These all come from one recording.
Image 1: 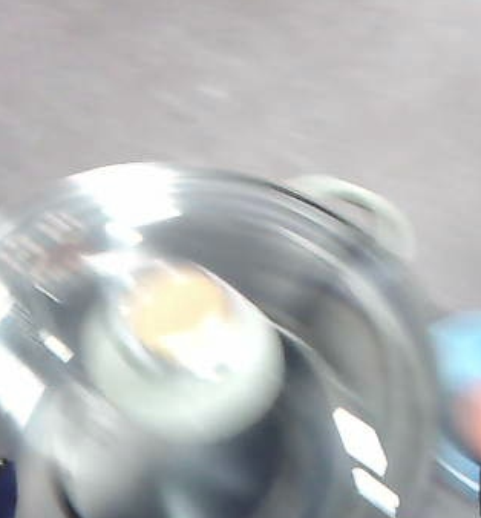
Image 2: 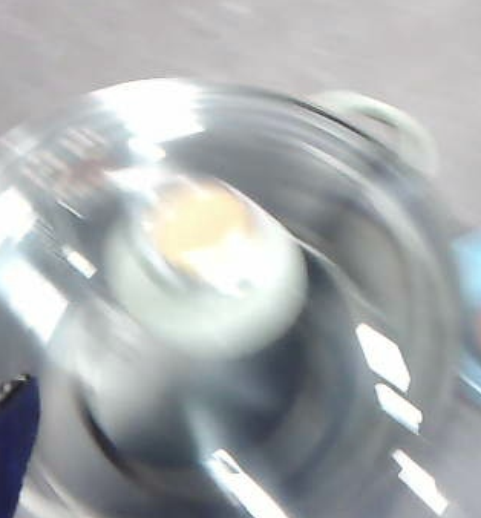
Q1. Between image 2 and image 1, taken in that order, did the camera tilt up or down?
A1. Up.

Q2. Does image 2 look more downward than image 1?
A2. Yes.

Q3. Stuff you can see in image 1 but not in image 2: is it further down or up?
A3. Up.

